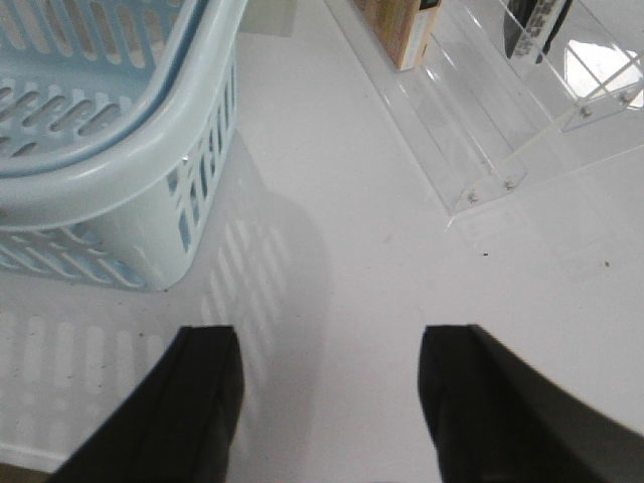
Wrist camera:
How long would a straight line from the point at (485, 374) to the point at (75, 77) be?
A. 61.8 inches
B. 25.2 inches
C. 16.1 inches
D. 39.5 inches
C
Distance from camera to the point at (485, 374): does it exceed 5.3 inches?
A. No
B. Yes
A
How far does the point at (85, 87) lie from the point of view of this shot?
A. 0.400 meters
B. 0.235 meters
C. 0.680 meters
A
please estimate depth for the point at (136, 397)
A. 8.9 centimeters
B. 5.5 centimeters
A
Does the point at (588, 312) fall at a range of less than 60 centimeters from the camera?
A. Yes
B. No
A
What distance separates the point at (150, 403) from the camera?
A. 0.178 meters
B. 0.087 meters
B
